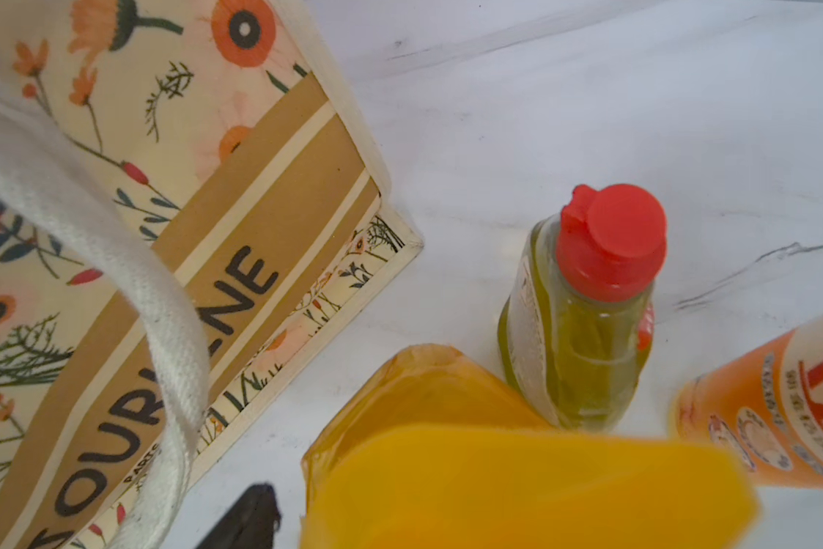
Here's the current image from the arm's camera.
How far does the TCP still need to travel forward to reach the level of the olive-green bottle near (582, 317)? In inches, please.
2.7
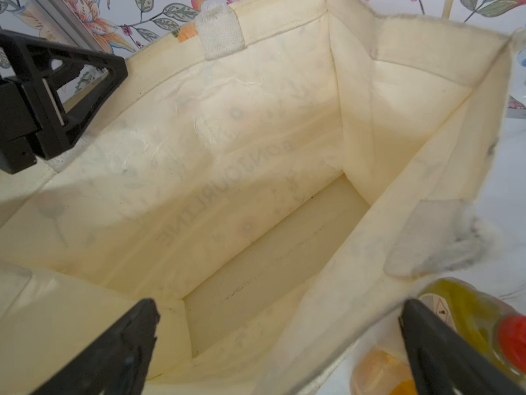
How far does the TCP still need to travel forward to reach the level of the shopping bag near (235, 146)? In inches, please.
8.3
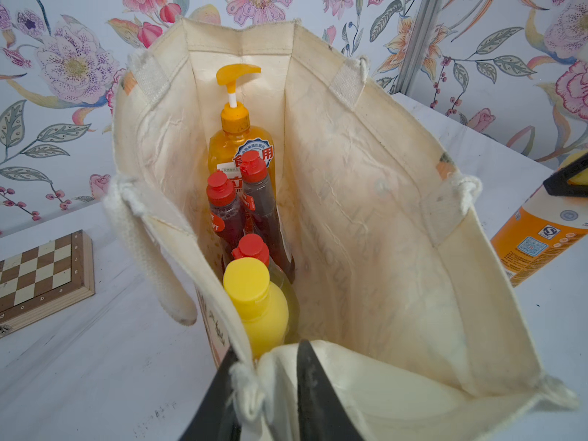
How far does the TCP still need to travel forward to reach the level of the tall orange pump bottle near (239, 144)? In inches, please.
9.6
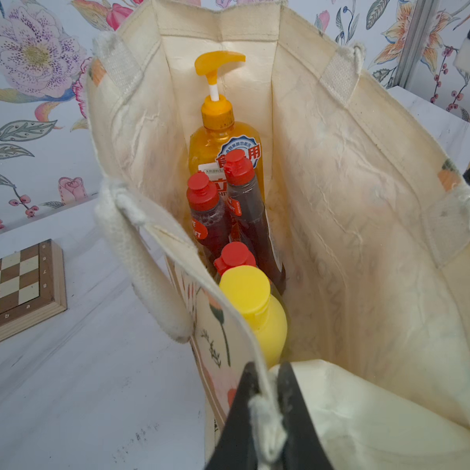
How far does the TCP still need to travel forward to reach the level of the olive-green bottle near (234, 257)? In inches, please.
4.2
